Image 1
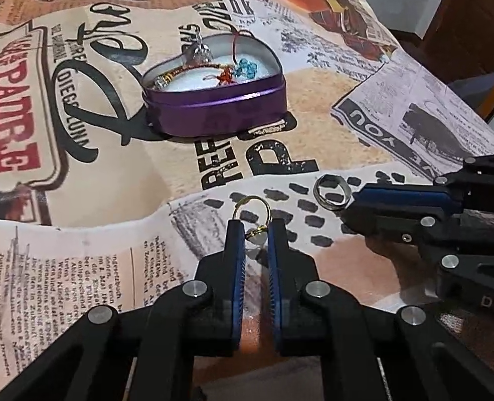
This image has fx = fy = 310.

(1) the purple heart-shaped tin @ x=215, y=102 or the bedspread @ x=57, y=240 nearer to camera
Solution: the bedspread
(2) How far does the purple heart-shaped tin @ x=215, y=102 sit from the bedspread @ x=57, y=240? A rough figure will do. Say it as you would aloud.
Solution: thirteen centimetres
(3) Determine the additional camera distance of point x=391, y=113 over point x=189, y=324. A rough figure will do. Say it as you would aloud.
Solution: nineteen centimetres
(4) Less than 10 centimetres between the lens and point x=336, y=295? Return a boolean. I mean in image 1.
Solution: true
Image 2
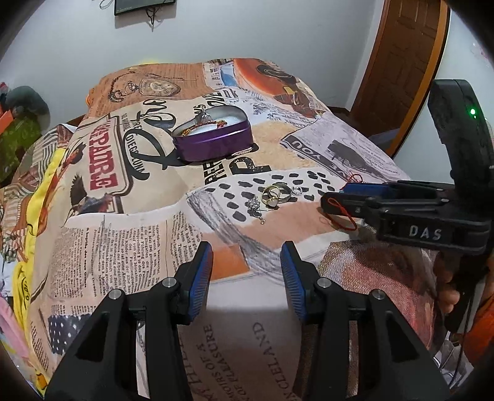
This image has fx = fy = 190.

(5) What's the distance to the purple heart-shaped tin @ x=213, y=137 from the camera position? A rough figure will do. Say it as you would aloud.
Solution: twenty centimetres
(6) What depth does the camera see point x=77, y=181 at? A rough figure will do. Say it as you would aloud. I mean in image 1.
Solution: eighteen centimetres
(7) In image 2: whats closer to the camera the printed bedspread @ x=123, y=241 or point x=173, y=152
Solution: the printed bedspread @ x=123, y=241
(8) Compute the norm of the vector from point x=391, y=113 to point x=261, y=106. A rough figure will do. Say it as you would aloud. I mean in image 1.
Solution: fifteen centimetres
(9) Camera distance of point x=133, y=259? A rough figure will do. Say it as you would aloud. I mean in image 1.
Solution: fifteen centimetres
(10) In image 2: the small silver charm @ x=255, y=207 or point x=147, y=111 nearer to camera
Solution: the small silver charm @ x=255, y=207
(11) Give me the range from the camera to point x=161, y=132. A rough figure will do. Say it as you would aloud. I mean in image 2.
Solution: twenty-six centimetres
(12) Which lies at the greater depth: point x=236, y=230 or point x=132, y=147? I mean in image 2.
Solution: point x=132, y=147
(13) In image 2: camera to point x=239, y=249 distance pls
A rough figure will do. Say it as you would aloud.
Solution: thirteen centimetres
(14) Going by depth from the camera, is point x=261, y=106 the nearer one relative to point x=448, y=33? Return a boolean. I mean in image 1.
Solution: true
